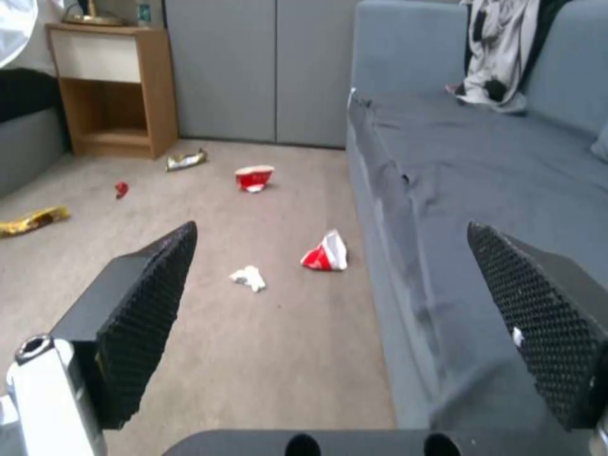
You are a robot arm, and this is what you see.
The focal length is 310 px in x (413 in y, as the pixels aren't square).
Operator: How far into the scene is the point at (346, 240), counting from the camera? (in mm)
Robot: 1006 mm.
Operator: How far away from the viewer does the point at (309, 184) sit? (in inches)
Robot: 52.8 in.
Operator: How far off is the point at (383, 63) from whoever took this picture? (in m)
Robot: 1.406 m.
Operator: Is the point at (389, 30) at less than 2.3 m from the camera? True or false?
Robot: True.
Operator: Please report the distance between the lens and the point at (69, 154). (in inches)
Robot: 58.1 in.
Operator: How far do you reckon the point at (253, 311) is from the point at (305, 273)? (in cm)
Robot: 18.9 cm.
